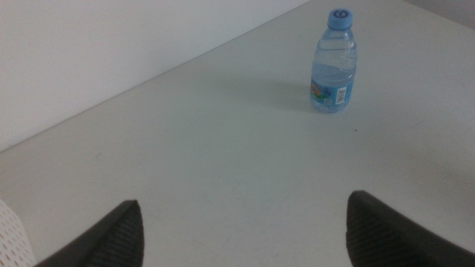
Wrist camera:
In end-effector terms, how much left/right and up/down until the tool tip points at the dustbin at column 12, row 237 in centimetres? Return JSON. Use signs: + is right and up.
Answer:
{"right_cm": -27.5, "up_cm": -19.5}
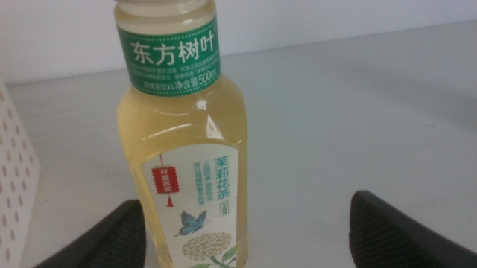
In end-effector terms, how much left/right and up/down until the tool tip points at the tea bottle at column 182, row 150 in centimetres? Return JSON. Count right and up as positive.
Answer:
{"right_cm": -2.9, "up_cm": 1.1}
